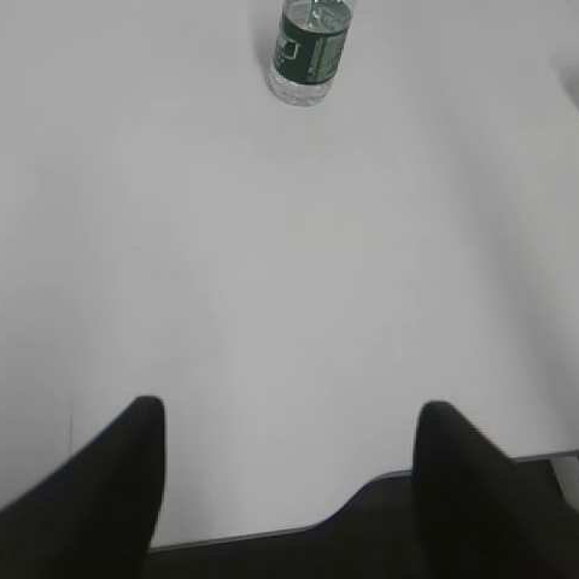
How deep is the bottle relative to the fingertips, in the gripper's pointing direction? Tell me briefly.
Approximately 417 millimetres.

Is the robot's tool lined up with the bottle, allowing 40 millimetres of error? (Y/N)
N.

